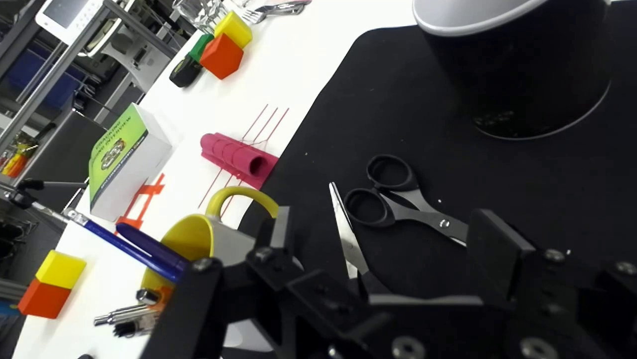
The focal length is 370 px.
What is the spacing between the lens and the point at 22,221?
3.820m

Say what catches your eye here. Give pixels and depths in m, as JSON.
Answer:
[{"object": "black mat", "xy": [547, 185], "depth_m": 0.219}, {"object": "scissors", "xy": [423, 215], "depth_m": 0.255}]

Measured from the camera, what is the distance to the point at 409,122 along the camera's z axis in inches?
12.27

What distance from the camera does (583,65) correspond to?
0.194m

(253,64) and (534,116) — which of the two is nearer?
(534,116)

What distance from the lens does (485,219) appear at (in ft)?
0.478

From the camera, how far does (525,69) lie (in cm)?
18.9

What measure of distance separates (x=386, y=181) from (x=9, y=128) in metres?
1.704

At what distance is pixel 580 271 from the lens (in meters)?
0.108

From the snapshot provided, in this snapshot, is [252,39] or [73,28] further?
[73,28]

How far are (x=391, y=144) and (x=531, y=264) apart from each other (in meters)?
0.207

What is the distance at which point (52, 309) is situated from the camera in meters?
0.584

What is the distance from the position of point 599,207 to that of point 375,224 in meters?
0.135

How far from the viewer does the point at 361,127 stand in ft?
1.136

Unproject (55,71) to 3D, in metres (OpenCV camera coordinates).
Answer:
(-1.064, -0.437, 1.475)

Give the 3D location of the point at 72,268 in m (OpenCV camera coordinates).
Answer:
(-0.412, 0.149, 0.610)

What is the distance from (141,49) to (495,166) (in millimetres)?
2297

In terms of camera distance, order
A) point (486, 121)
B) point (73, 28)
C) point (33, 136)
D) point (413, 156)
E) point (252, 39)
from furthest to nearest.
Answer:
point (33, 136)
point (73, 28)
point (252, 39)
point (413, 156)
point (486, 121)
